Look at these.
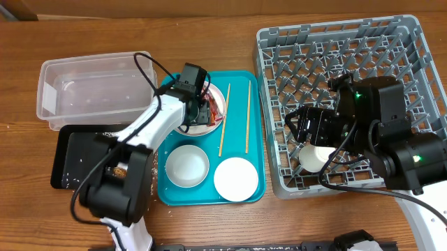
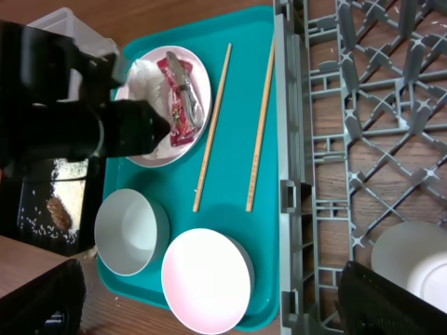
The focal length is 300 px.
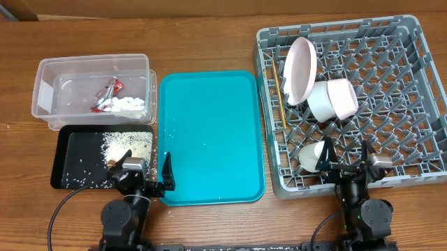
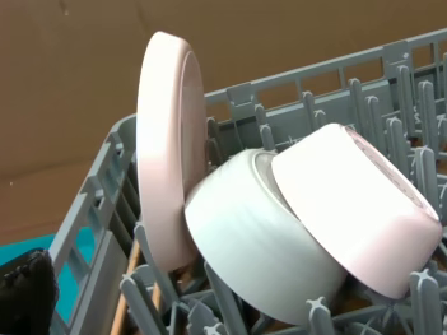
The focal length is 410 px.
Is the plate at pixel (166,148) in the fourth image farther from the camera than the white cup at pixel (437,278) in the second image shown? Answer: yes
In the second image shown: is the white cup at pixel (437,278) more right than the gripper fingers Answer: yes
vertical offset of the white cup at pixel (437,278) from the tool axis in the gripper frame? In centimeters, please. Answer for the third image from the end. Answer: down 6.7
